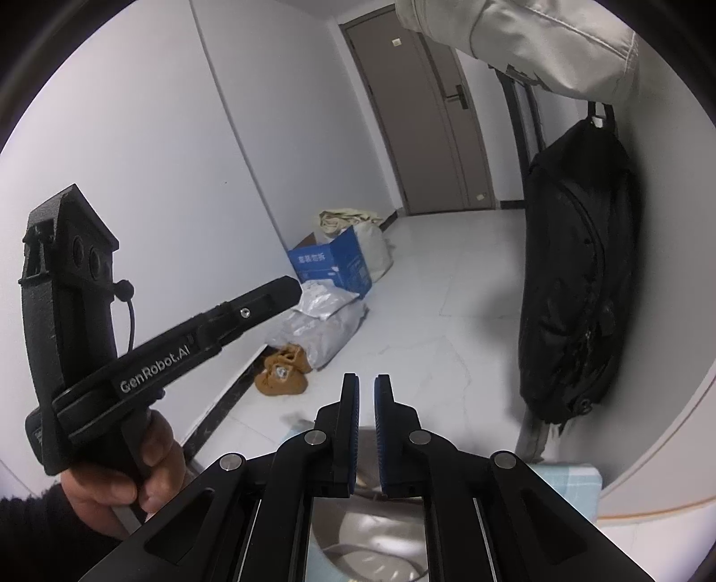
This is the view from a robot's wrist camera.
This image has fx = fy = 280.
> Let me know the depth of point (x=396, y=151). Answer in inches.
Approximately 84.7 in
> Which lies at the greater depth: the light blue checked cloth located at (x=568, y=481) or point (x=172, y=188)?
Point (x=172, y=188)
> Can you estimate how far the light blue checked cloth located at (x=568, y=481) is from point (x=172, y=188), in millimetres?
Approximately 1369 mm
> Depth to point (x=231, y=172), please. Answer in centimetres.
Approximately 105.6 cm
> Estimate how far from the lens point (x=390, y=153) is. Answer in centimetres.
Approximately 216.7 cm
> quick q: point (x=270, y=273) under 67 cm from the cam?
No
